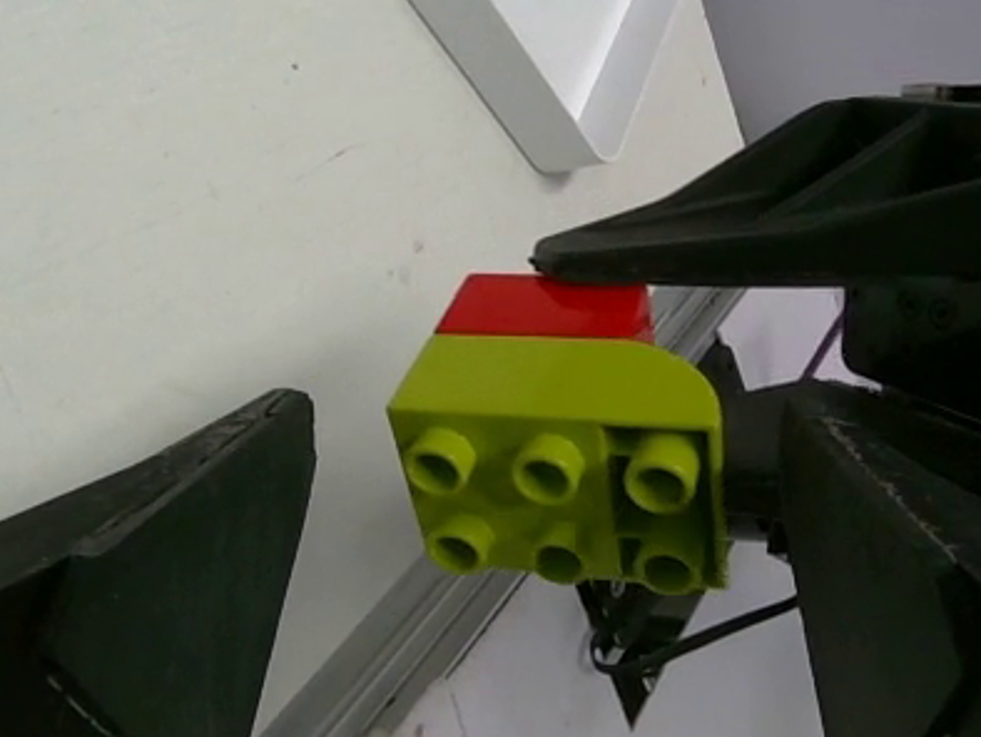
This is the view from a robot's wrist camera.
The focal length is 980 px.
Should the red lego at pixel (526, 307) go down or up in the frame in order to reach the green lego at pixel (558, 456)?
Down
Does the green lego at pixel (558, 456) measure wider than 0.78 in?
Yes
